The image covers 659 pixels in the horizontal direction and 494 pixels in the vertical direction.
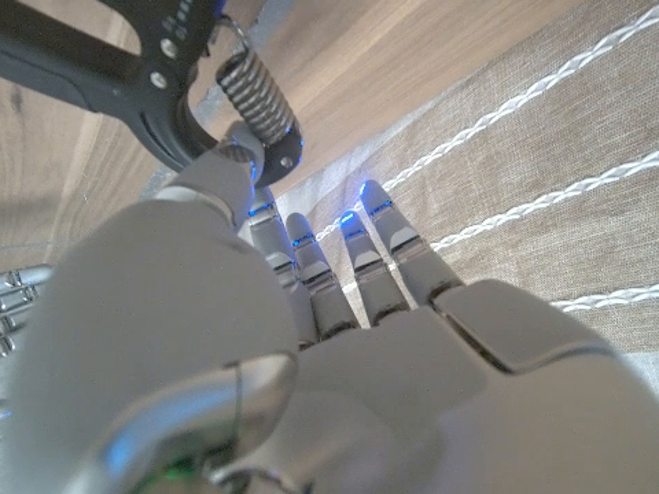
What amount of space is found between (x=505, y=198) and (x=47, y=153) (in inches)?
17.45

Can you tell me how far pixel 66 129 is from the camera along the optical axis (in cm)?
26.6

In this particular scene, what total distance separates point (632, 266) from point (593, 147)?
4.03 inches

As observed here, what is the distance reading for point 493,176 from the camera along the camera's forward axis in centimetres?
32.2

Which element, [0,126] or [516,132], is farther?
[516,132]

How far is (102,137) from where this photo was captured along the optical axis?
0.293 meters

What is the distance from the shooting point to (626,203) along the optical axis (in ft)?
0.854

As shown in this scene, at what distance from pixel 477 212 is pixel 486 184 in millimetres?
28

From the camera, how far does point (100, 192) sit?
1.328 feet

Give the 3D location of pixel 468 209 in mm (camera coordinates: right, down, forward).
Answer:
(156, -38, 340)

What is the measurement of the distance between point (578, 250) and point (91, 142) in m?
0.465

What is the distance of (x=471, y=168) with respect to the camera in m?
0.336

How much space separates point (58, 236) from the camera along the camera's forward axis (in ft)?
1.724

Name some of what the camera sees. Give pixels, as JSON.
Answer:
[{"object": "metal coil", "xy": [256, 93]}, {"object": "black handles", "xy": [55, 58]}]

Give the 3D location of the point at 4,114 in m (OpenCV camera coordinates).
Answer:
(-0.234, -0.088, 0.230)

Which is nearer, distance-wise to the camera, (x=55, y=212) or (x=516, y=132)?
(x=516, y=132)

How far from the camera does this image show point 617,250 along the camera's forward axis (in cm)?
26.8
